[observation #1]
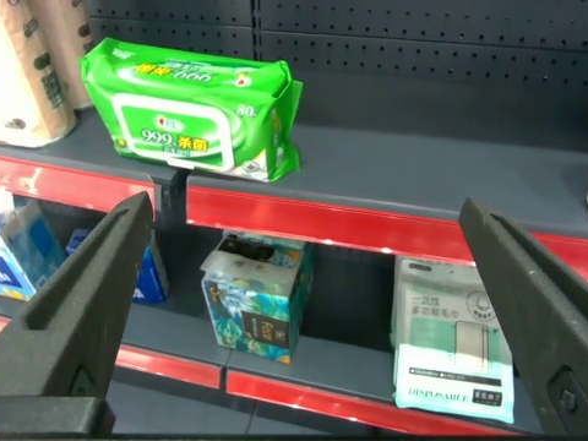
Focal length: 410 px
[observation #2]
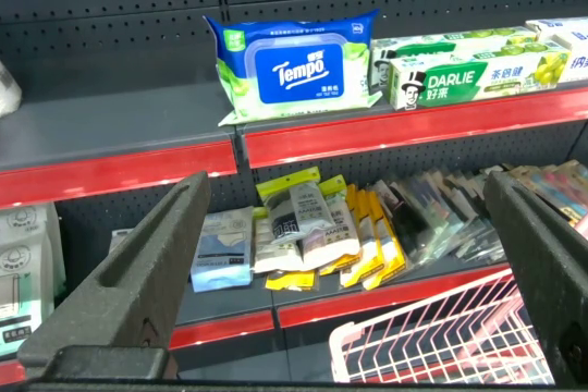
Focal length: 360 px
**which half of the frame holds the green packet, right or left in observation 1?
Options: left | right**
left

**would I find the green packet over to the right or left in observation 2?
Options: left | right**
right

